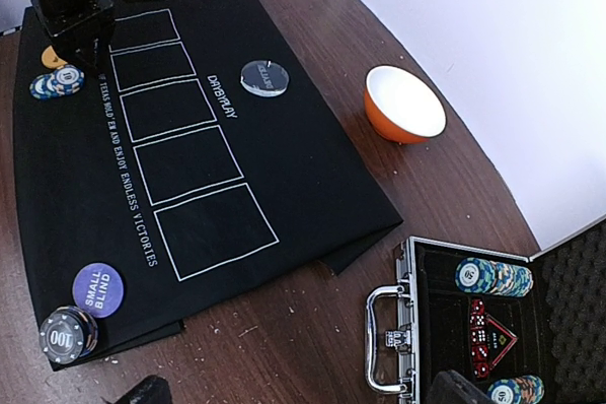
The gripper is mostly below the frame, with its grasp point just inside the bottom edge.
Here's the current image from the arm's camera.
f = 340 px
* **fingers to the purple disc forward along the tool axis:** 0.14 m
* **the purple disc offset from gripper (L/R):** 0.16 m to the left
